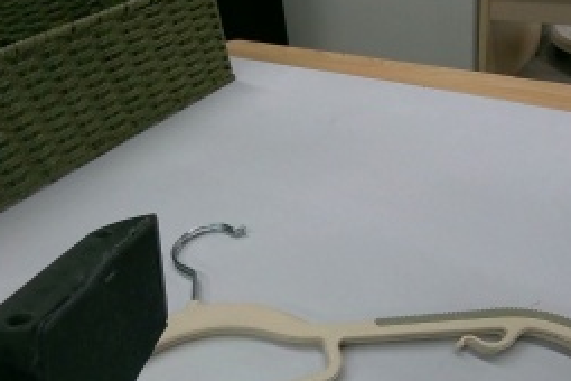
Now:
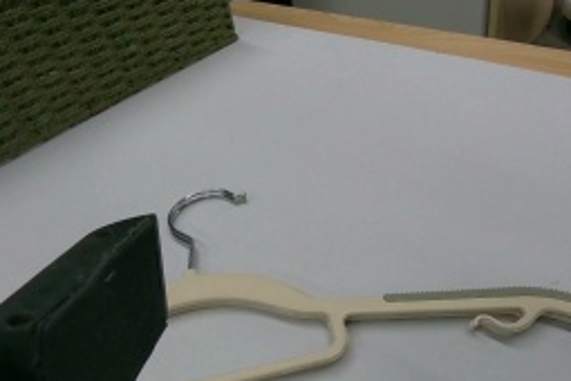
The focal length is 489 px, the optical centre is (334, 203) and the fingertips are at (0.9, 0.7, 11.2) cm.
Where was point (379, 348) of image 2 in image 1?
[371, 370]
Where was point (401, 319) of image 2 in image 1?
[392, 341]
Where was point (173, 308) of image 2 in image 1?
[177, 333]
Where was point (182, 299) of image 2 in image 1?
[185, 328]
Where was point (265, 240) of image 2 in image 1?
[264, 271]
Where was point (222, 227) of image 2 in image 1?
[223, 259]
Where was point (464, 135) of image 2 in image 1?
[451, 166]
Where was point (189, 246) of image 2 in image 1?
[191, 278]
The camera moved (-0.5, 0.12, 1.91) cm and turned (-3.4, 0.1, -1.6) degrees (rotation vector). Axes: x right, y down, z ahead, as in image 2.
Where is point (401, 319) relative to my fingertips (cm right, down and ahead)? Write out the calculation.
Same point in image 1: (392, 341)
Lens distortion: small
Corrected for the turn = (392, 341) rotated by (3.4, -0.1, 1.6) degrees = (387, 312)
Shift in x = 387 − 401 = -14 px
Pixels from centre = 387 − 334 = 53 px
Depth = (focal length × move right − pixels from centre × move ahead) / shift = (489 × (-0.5) − 53 × 1.91) / (-14) = (-244.5 − 101.23) / (-14) = -345.73 / (-14) = 24.7 cm
Right of the camera = (x − centre x) × depth / focal length = (401 − 334) × 24.7 / 489 = 3.4 cm
Down from the camera = (y − centre y) × depth / focal length = (319 − 203) × 24.7 / 489 = 5.9 cm
From the fingertips = (right, down, depth) − fingertips = (3.4, 5.9, 24.7) − (0.9, 0.7, 11.2) = (2.5, 5.2, 13.5) cm
Between the fingers? no
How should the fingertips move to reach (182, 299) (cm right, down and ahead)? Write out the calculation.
Same point in image 1: (185, 328)
Lens distortion: small
Corrected for the turn = (185, 328) rotated by (3.4, -0.1, 1.6) degrees = (183, 293)
Shift in y = 293 − 299 = -6 px, too small to triangulate
Estimated depth ≈ 26.1 cm
Right of the camera = (x − centre x) × depth / focal length = (182 − 334) × 26.1 / 489 = -8.1 cm
Down from the camera = (y − centre y) × depth / focal length = (299 − 203) × 26.1 / 489 = 5.1 cm
From the fingertips = (right, down, depth) − fingertips = (-8.1, 5.1, 26.1) − (0.9, 0.7, 11.2) = (-9.0, 4.4, 14.9) cm
Between the fingers? no
